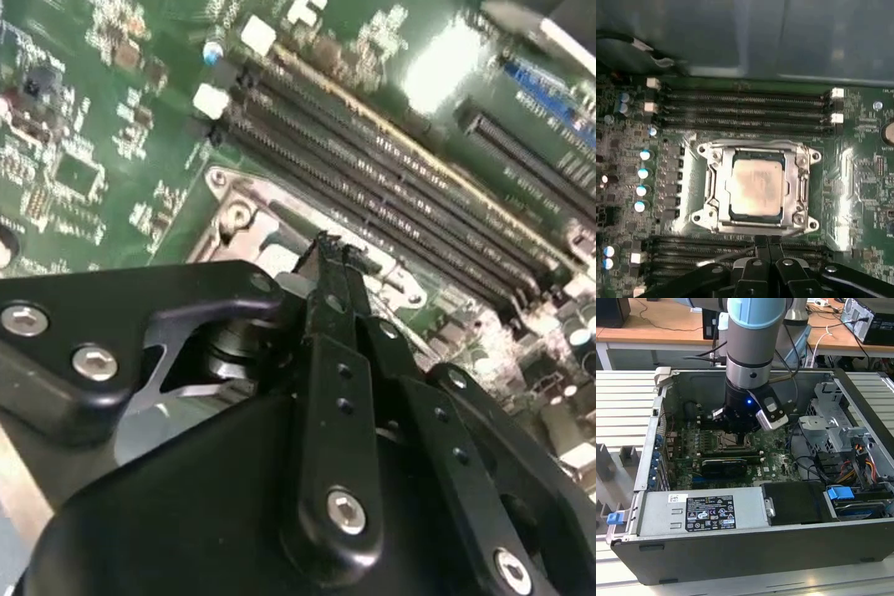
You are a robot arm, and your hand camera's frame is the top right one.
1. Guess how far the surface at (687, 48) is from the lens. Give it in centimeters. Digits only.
17.8
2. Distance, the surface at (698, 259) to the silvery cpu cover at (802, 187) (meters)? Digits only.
0.101
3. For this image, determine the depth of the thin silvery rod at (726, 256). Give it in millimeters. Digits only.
188
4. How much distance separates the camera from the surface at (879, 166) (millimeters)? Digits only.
200
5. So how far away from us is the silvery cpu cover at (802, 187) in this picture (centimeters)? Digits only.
19.4
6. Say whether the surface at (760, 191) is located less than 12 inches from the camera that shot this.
yes
